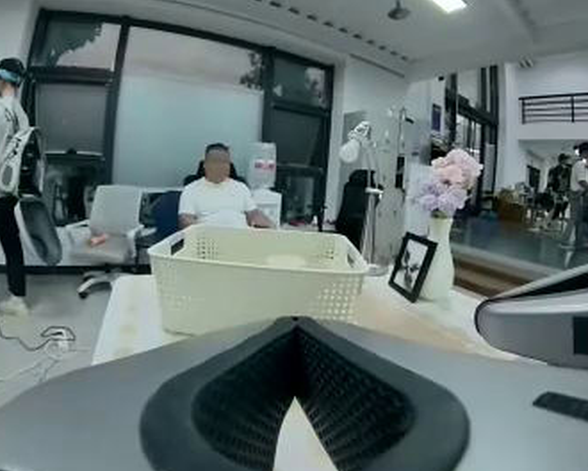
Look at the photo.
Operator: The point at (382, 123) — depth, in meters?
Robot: Its depth is about 2.90 m.
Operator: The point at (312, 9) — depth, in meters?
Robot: Its depth is about 2.27 m.
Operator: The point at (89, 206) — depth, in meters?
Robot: Its depth is about 2.34 m.
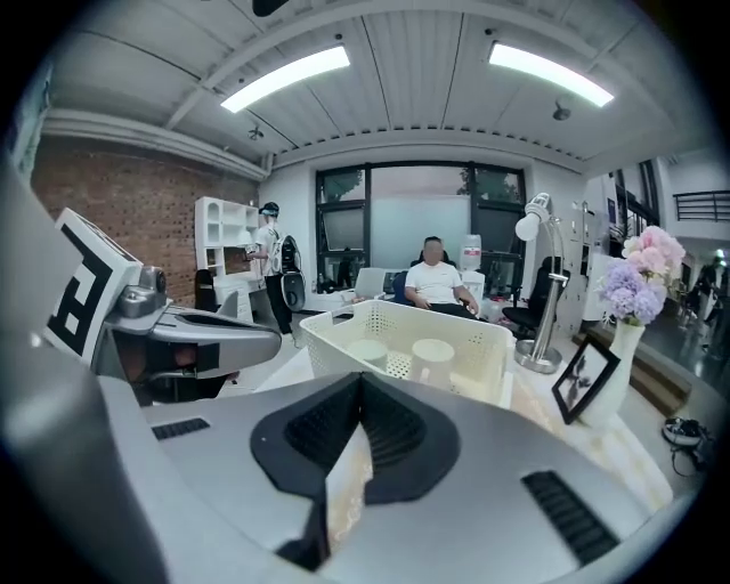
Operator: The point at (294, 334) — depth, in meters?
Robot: Its depth is about 2.25 m.
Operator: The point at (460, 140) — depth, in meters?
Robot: Its depth is about 1.77 m.
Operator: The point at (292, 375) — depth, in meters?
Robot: Its depth is about 0.37 m.
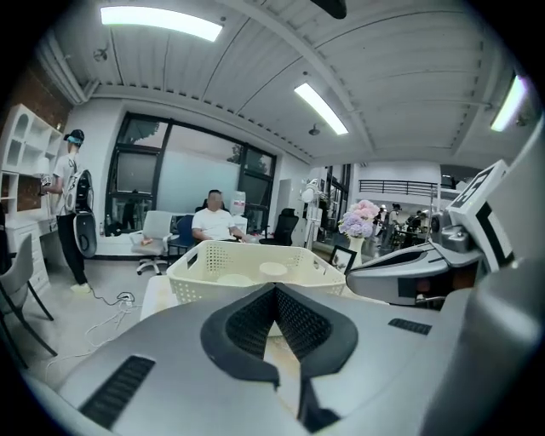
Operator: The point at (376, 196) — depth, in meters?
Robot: Its depth is about 6.38 m.
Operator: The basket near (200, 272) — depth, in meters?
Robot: Its depth is about 0.34 m.
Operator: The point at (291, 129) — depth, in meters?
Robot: Its depth is about 2.47 m.
